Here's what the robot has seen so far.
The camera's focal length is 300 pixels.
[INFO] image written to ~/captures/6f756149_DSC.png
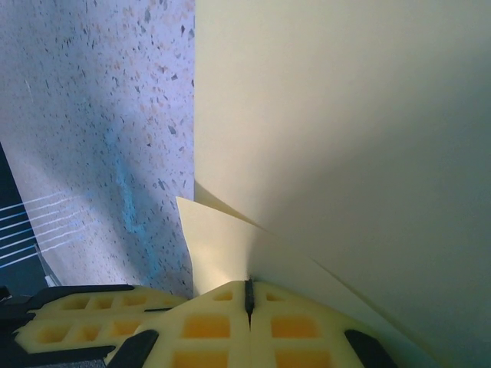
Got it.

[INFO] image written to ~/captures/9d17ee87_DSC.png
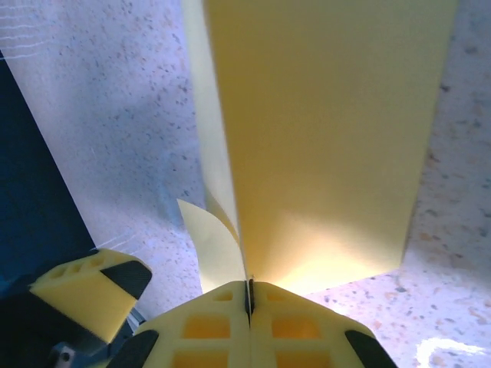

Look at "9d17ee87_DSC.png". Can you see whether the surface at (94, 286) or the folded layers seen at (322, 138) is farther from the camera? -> the surface at (94, 286)
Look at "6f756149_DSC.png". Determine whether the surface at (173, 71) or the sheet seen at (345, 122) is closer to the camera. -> the sheet seen at (345, 122)
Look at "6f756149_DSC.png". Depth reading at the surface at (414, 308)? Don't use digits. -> six centimetres
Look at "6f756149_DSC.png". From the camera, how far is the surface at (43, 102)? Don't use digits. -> twenty-one centimetres
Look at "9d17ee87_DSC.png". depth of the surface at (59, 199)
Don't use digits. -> sixty-one centimetres
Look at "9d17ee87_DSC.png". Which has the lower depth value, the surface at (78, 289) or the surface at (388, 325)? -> the surface at (388, 325)
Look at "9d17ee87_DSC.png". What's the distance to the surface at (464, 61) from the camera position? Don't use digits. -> six centimetres
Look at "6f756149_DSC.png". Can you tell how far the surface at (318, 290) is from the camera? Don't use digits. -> seven centimetres
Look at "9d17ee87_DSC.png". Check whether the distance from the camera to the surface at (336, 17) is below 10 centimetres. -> yes
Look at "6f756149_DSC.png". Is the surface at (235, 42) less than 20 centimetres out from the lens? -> yes
